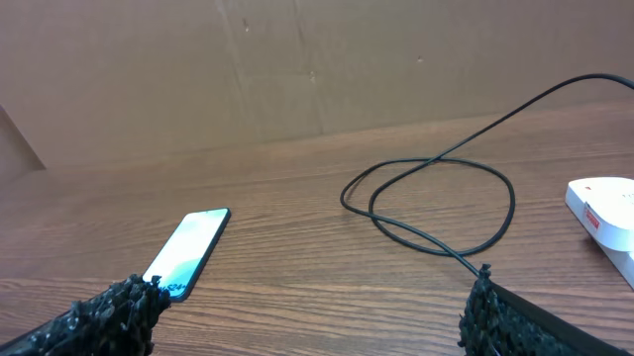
Prompt: how much to nudge the hand left or right for the phone
Use m.
Response: left 0.167 metres

Prompt: how much to nudge the hand left or right for the white elongated power strip
Use m.
Response: right 0.235 metres

Prompt: How far ahead along the tool axis is the phone from the TCP in m?
Response: around 0.249 metres

Prompt: how far is the white elongated power strip in front of gripper along the direction its pointing
Use m.
Response: around 0.152 metres

